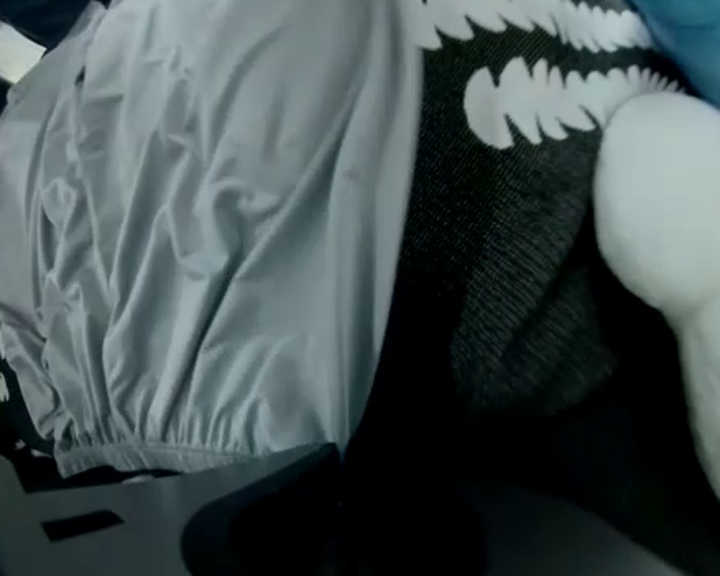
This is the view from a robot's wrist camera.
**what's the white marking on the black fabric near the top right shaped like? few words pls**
jagged, leaf-like or feather-like shapes

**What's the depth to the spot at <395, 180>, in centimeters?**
13.3 centimeters

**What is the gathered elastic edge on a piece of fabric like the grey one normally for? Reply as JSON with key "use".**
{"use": "keeping the fabric snug and in place"}

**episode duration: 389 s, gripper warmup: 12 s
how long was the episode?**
389 s

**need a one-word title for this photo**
Fabrics

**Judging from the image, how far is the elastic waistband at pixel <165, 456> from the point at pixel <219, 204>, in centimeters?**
18.2 centimeters

